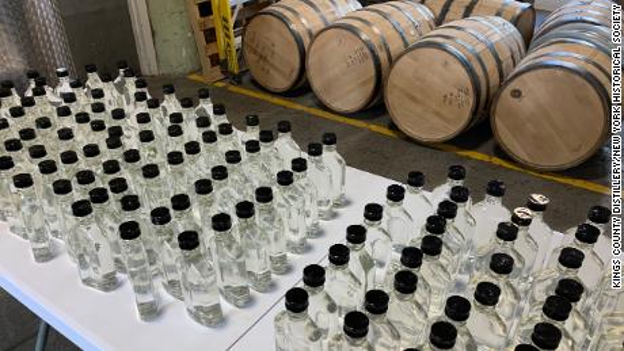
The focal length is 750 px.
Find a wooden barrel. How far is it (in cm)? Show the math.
Position in the image: (451, 77)
Edge pixels: (396, 125), (513, 26)
Size in the image = sqrt((513 - 396)**2 + (125 - 26)**2) = 153 px
Physical size ~ 82.0 cm
Distance = focal length * physical size / size in the image = 750 * 82.0 / 153 = 402.0 cm
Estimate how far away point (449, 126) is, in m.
4.082
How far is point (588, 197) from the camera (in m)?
3.789
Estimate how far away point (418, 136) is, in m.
4.219
